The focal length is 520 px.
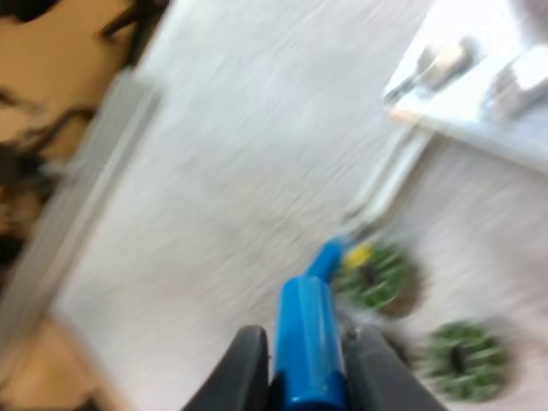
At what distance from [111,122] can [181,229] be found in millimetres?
165

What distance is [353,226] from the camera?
0.369m

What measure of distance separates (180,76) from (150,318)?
0.807ft

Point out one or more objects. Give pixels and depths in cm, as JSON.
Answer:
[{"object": "cylinder", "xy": [306, 343], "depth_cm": 11.3}]

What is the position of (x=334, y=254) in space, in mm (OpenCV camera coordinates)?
(35, 26, 338)

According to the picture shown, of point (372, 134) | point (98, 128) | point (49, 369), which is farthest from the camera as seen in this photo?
point (98, 128)

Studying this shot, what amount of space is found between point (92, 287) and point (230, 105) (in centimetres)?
22.5

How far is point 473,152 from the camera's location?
1.082ft

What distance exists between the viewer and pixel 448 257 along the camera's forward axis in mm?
323

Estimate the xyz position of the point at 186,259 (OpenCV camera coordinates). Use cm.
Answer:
(-8.2, 3.9, 45.6)

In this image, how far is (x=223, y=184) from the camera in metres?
0.456

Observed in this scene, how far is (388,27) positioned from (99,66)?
5.396ft

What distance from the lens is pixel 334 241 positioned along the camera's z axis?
1.185 ft

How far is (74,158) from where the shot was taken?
0.572m

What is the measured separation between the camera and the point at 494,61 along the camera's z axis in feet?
0.928

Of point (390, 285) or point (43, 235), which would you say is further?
point (43, 235)

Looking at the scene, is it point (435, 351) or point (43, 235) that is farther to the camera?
point (43, 235)

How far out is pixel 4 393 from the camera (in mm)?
558
